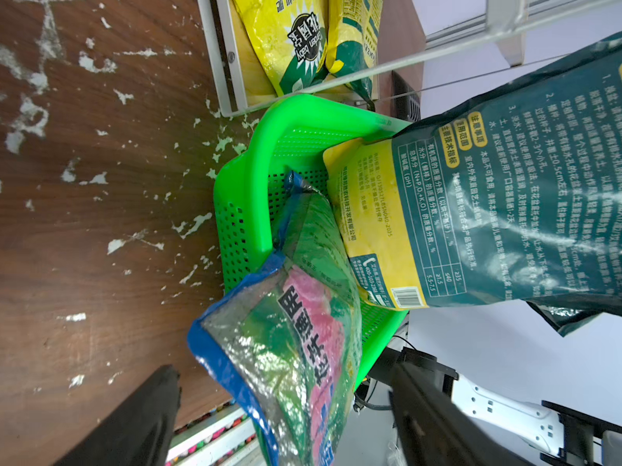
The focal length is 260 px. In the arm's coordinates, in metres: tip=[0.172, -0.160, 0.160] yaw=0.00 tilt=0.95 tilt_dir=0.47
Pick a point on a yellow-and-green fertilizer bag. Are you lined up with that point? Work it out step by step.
Yellow-and-green fertilizer bag: pixel (287, 30)
Going straight down, the gripper lands at: (232, 351)
Offset right in the picture ~ 0.119 m
Offset up in the picture ~ 0.197 m
Picture right, in the arm's axes = (cos(yaw), sin(yaw)) = (cos(0.00), sin(0.00)) = (1.000, 0.000)
Picture up, in the arm's axes = (-sin(yaw), cos(yaw)) = (0.000, 1.000)
Move = offset right * picture right + offset up * picture up = 0.119 * (1.000, 0.000) + 0.197 * (0.000, 1.000) = (0.119, 0.197) m
Target = tip + move = (0.172, -0.160) + (0.119, 0.197) = (0.291, 0.037) m
Distance to move = sqrt(0.119**2 + 0.197**2) = 0.230 m
Lined up (within 0.02 m)? 0.230 >= 0.02, so no
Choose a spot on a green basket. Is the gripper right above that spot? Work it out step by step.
Green basket: pixel (307, 123)
Going straight down, the gripper lands at: (232, 351)
Offset right in the picture ~ 0.098 m
Offset up in the picture ~ 0.114 m
Picture right, in the arm's axes = (cos(yaw), sin(yaw)) = (cos(0.00), sin(0.00)) = (1.000, 0.000)
Picture up, in the arm's axes = (-sin(yaw), cos(yaw)) = (0.000, 1.000)
Move = offset right * picture right + offset up * picture up = 0.098 * (1.000, 0.000) + 0.114 * (0.000, 1.000) = (0.098, 0.114) m
Target = tip + move = (0.172, -0.160) + (0.098, 0.114) = (0.270, -0.046) m
Distance to move = sqrt(0.098**2 + 0.114**2) = 0.150 m
Lined up (within 0.02 m)? 0.150 >= 0.02, so no
